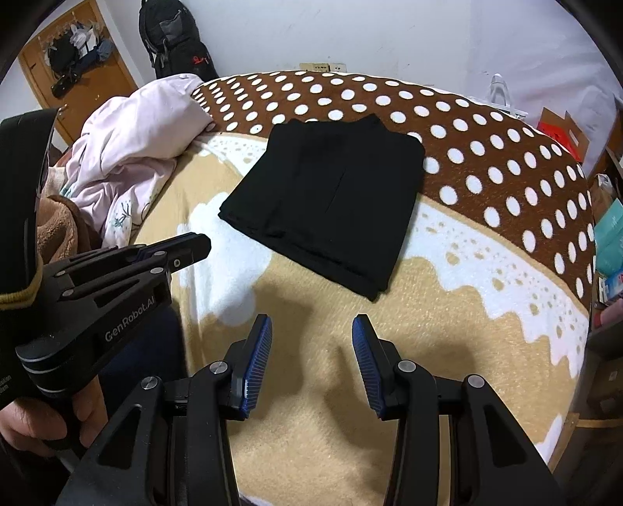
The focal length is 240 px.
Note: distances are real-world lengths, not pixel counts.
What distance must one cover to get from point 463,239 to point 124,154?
1.707ft

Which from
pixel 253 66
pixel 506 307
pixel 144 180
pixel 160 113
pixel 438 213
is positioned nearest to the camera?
pixel 506 307

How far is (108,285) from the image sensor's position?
8.1cm

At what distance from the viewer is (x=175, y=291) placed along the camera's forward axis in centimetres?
27.1

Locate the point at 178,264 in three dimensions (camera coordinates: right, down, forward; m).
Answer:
(-0.083, 0.002, 0.136)

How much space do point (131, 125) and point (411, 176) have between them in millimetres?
449

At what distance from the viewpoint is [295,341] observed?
0.722 ft

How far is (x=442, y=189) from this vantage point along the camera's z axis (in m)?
0.26

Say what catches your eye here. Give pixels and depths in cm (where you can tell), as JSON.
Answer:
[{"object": "brown fleece", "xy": [58, 230]}, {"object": "blanket", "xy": [447, 311], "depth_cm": 20.5}]

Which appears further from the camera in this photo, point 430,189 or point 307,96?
point 307,96

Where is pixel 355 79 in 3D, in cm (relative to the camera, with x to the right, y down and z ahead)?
(8.7, -34.4, 35.3)

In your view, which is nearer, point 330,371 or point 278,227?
point 330,371

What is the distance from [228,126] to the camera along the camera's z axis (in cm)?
40.4

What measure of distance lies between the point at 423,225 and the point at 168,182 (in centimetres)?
44.6

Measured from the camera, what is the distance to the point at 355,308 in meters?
0.23

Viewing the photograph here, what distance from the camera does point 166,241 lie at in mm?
142

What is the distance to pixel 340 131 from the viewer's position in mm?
299

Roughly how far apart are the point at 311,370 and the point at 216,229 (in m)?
0.22
